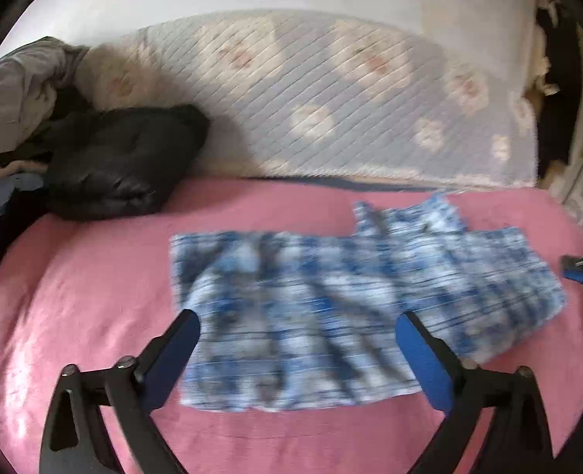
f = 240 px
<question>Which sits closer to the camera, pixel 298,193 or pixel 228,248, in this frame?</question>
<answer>pixel 228,248</answer>
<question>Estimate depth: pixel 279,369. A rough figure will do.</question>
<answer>158 mm</answer>
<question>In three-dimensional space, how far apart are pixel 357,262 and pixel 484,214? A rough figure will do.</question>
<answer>392 mm</answer>
